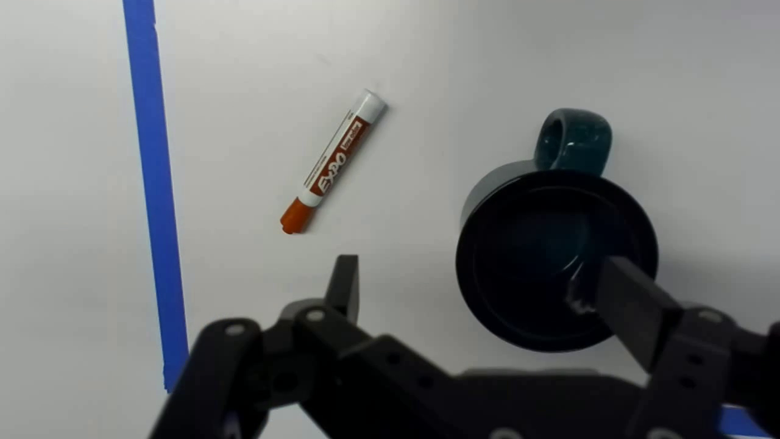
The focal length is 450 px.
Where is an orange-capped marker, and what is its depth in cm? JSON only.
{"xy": [334, 161], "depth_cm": 32.0}
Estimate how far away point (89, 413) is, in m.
0.412
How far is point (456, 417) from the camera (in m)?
0.073
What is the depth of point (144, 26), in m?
0.320
